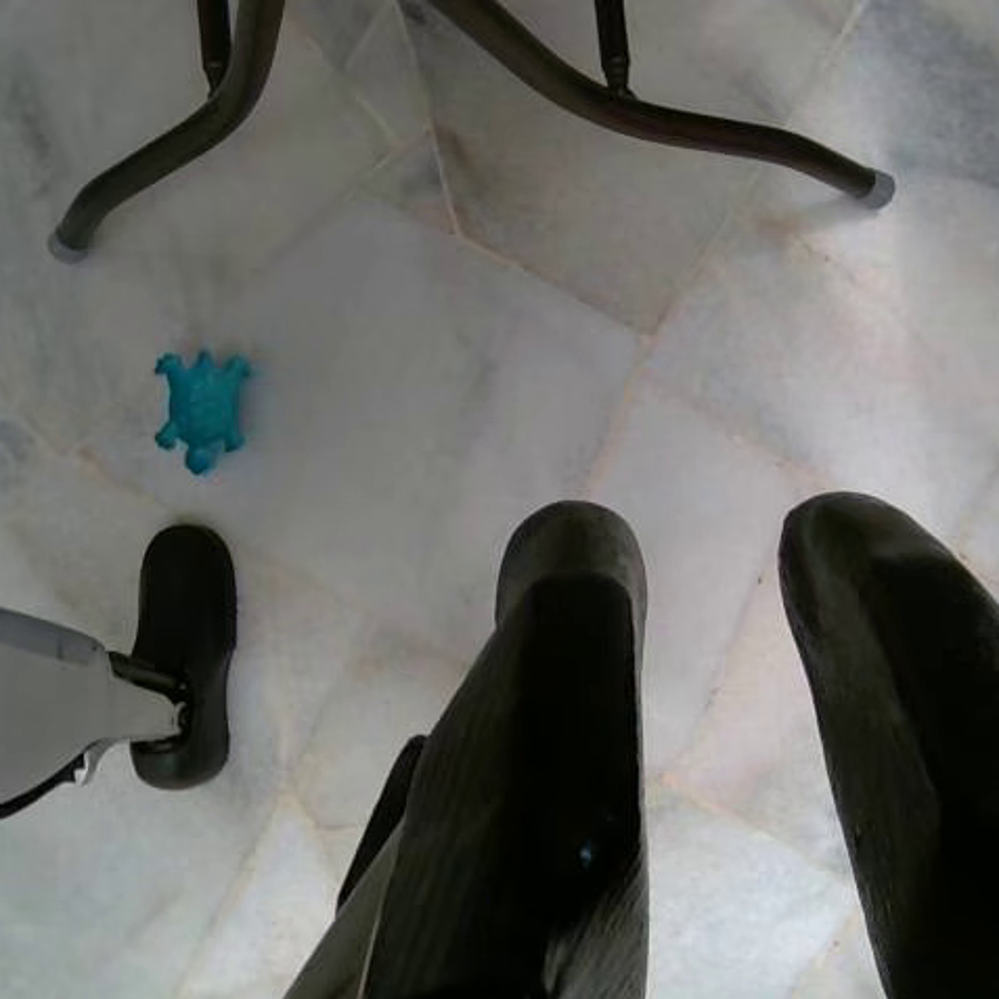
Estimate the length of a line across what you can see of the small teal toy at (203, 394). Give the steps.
Actual size: about 9.2 cm
Opposite edges: (203, 352), (203, 474)
Size in the image = 474 - 352 = 122 px
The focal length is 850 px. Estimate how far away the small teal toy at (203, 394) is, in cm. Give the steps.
Distance = focal length * actual size / size in the image = 850 * 9.2 / 122 = 64.1 cm
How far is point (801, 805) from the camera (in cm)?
64.2
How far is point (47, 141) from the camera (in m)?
0.663
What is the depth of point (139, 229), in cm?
65.7
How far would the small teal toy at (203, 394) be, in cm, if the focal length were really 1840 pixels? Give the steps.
Distance = focal length * actual size / size in the image = 1840 * 9.2 / 122 = 138.8 cm
